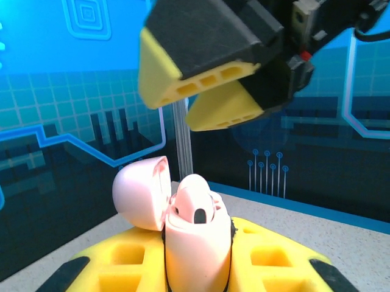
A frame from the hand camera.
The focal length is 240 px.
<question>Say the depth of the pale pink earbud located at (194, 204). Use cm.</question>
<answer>6.6</answer>
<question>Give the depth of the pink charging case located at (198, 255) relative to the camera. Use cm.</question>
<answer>6.2</answer>
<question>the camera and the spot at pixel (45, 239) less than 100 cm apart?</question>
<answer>yes</answer>
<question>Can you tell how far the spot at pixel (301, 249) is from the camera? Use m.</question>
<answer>0.063</answer>
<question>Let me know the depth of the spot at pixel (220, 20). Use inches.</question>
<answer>3.9</answer>
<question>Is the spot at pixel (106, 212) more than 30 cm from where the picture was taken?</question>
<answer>yes</answer>
